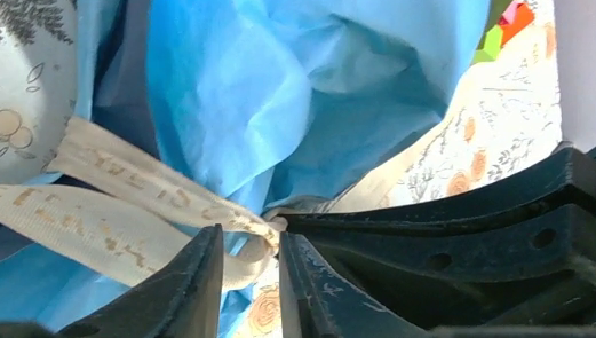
How much distance separates the camera from point x=564, y=73? A rough figure will do. Write numbers in words. -> Fifty-eight centimetres.
How much distance separates the camera from point x=171, y=144? A rough figure will do. Write numbers in words. -> Sixteen centimetres.
How much distance separates the camera from point x=50, y=25? A rough figure will do. Write numbers in words. -> Eighteen centimetres.
How much distance separates the camera from point x=333, y=44? A rough figure will do. Write numbers in words. -> Seventeen centimetres.
How much distance separates the camera from point x=1, y=158? A rough figure will do. Write numbers in words. -> Seventeen centimetres.
How much distance separates the camera from point x=402, y=300? A rough figure will do. Write numbers in words. -> Eighteen centimetres.
the depth at point x=590, y=287? A rough figure will do. Write numbers in words. -> Thirteen centimetres.
Distance from point x=402, y=300 to point x=564, y=73? A rough figure will do. Write numbers in words. -> Fifty centimetres.
